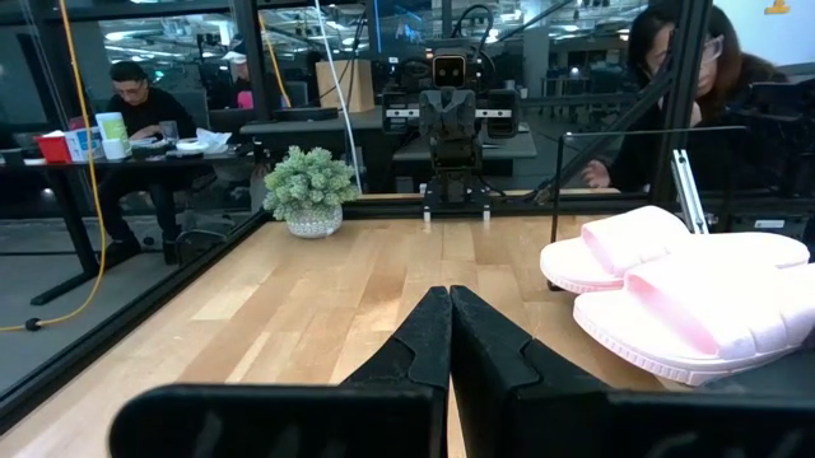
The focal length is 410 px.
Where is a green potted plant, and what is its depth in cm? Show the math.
Pixel: (310, 186)
Edges: (278, 164), (341, 216)
Span in the image = √((341 − 278)² + (216 − 164)²) = 82 px
Actual span ≈ 12.9 cm
Depth = focal length × actual span ÷ span in the image = 410 × 12.9 ÷ 82 = 64.5 cm
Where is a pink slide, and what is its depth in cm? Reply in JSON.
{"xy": [624, 241], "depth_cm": 38.0}
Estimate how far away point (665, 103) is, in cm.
67.0
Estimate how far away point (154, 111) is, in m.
2.41
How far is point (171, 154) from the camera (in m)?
2.02
